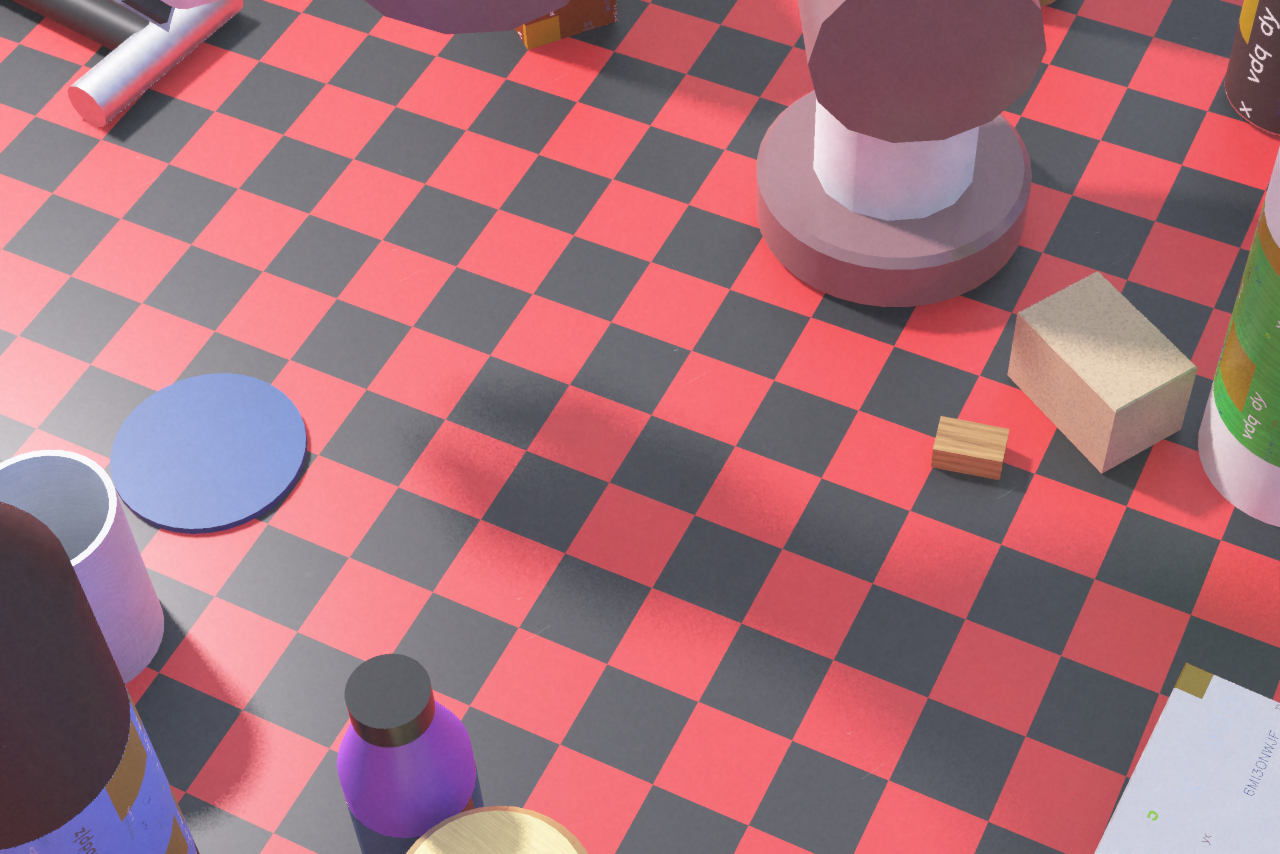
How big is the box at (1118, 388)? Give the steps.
Physical size ~ 8.5 cm
Endpoints: (1036, 303), (1165, 437)
Size in the image = sqrt((1165 - 1036)**2 + (437 - 303)**2) = 186 px
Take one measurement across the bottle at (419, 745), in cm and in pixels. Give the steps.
Physical size ~ 4.8 cm
Endpoints: (337, 770), (467, 732)
Size in the image = sqrt((467 - 337)**2 + (770 - 732)**2) = 135 px
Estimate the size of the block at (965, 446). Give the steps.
Physical size ~ 3.1 cm
Endpoints: (935, 441), (1004, 454)
Size in the image = sqrt((1004 - 935)**2 + (454 - 441)**2) = 70 px
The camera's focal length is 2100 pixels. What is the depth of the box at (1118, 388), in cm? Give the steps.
Distance = focal length * physical size / size in the image = 2100 * 8.5 / 186 = 96.0 cm
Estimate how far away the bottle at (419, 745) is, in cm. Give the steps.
Distance = focal length * physical size / size in the image = 2100 * 4.8 / 135 = 74.7 cm
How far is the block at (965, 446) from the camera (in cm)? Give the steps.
Distance = focal length * physical size / size in the image = 2100 * 3.1 / 70 = 93.0 cm
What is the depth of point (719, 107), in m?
1.117
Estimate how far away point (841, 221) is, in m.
1.015
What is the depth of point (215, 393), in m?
1.003
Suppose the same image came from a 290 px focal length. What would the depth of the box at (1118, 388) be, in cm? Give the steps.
Distance = focal length * physical size / size in the image = 290 * 8.5 / 186 = 13.3 cm
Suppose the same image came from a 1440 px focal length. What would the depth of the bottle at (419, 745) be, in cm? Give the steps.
Distance = focal length * physical size / size in the image = 1440 * 4.8 / 135 = 51.2 cm
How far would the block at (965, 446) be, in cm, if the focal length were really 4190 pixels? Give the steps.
Distance = focal length * physical size / size in the image = 4190 * 3.1 / 70 = 185.6 cm
